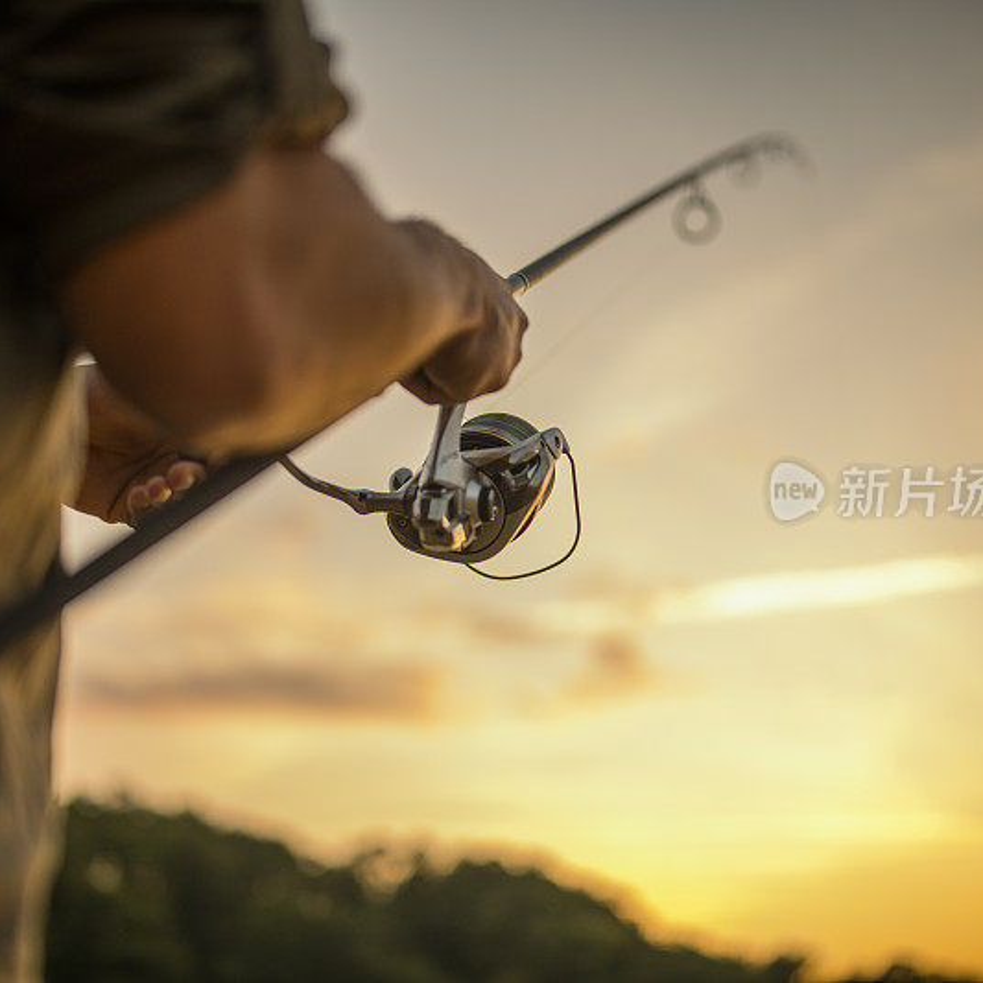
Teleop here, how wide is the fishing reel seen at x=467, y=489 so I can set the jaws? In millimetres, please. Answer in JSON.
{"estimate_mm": 88}

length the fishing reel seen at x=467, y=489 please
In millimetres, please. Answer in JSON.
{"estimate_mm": 140}

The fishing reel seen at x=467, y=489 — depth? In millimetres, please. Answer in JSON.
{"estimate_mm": 1161}

